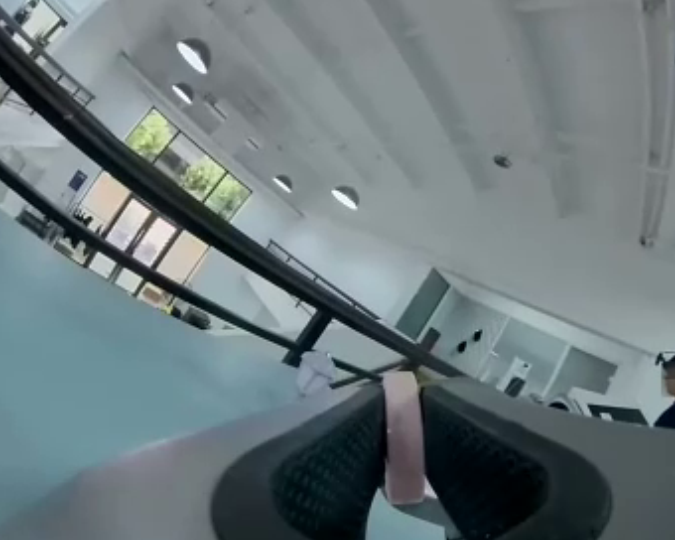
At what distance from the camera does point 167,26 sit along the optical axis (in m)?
4.748

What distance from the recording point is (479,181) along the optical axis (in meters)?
4.406

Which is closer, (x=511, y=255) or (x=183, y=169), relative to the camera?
(x=511, y=255)

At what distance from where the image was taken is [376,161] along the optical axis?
5.800 meters

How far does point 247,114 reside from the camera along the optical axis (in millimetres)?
6226

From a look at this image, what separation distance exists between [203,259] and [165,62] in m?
4.659

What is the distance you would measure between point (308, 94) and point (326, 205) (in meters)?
2.745

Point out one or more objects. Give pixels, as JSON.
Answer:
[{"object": "pink case", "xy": [400, 435]}]

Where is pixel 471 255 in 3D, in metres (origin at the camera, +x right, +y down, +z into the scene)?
(2.073, -0.211, 4.347)

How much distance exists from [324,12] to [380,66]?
1.028 metres

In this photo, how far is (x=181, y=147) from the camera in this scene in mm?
6509

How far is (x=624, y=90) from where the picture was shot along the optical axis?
4.919 feet

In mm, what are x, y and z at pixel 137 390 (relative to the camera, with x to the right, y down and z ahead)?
(-323, 194, 445)

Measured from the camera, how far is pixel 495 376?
15.934 feet

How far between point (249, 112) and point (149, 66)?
252.9cm

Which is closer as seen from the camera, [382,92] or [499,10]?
[499,10]

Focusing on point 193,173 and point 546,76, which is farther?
point 193,173

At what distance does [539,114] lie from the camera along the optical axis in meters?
2.331
